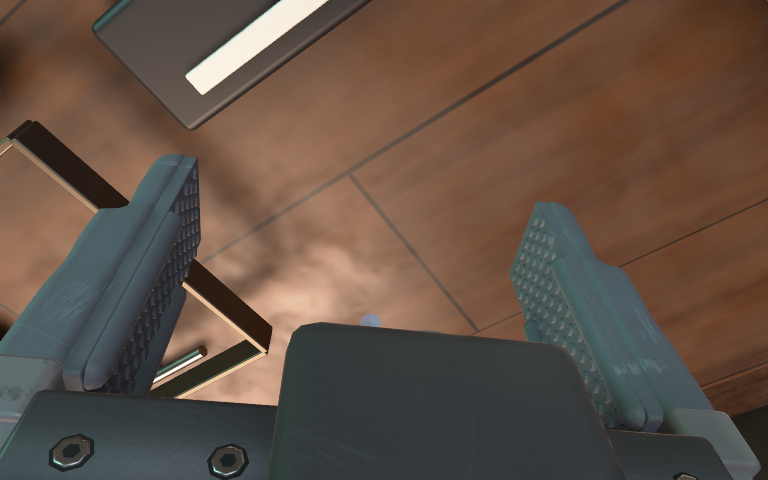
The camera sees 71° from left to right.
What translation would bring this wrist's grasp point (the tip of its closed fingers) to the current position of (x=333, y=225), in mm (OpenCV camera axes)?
(-22, -2, 132)

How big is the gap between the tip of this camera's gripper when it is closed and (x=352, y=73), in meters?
0.11

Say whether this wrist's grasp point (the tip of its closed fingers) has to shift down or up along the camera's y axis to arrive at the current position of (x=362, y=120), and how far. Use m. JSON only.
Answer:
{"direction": "up", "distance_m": 0.051}

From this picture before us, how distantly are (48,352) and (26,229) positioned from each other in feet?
0.81

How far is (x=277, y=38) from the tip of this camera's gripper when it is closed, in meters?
0.10

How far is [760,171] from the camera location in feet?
0.91

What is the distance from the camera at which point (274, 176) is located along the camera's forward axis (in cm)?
27.2

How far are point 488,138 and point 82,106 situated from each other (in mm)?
191

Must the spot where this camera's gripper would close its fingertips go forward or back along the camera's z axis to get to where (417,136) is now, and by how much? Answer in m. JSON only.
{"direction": "forward", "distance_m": 0.102}

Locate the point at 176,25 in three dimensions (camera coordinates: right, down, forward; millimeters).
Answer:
(-81, -83, 209)

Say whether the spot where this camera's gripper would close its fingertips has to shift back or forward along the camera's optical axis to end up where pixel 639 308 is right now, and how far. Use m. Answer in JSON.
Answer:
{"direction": "back", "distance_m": 0.038}

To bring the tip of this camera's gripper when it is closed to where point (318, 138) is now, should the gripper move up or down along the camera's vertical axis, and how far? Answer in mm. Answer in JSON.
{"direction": "up", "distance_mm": 43}

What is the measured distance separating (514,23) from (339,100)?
8.4 centimetres

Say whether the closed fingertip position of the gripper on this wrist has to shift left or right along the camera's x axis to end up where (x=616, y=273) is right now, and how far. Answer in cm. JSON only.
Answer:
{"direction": "right", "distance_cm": 6.1}

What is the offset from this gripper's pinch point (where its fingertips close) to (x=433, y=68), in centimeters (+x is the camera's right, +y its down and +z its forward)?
(2.7, -7.1, 8.3)

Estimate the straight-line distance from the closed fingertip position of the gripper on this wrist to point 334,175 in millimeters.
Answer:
119

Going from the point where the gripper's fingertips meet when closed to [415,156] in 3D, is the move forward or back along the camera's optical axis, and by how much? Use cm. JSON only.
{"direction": "forward", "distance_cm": 10.9}

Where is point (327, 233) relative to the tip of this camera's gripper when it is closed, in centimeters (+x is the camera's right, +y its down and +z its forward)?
(-2.6, 0.2, 13.5)

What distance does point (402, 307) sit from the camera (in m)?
0.33

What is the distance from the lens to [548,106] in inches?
9.95
